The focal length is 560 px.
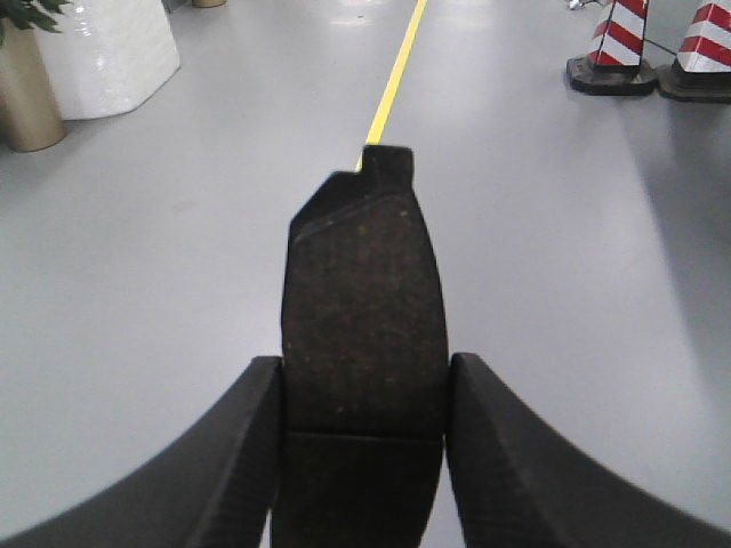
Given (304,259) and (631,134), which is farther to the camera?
(631,134)

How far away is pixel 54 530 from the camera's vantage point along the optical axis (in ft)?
0.233

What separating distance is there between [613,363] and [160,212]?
133.0cm

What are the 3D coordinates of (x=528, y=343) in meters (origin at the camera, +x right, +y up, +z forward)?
(0.350, -0.187, 1.218)

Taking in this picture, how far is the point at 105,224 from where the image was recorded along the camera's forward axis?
1.718 m

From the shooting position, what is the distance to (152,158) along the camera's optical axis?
79.47 inches

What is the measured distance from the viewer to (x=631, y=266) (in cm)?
138.9

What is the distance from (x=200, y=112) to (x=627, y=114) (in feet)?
5.345

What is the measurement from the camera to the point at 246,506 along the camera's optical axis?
3.66 inches

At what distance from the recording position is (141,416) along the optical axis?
3.780 feet

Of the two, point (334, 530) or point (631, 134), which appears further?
point (631, 134)

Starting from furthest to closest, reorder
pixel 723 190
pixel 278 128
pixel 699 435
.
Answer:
1. pixel 278 128
2. pixel 723 190
3. pixel 699 435

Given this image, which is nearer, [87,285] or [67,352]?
[67,352]

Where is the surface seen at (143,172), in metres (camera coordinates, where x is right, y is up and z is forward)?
(-0.763, 0.288, 1.942)

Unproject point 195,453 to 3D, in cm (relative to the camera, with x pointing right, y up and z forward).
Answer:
(-2.7, -3.2, 9.1)

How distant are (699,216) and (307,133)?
4.271 feet

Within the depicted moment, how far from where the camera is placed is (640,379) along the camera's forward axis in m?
1.131

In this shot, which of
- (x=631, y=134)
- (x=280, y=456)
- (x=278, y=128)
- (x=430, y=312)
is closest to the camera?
(x=430, y=312)

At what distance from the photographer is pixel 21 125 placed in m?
2.067

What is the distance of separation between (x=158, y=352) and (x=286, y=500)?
1.250 meters

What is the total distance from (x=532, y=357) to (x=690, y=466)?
12.98 inches

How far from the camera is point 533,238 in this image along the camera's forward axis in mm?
1497

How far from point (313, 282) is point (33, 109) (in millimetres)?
2341
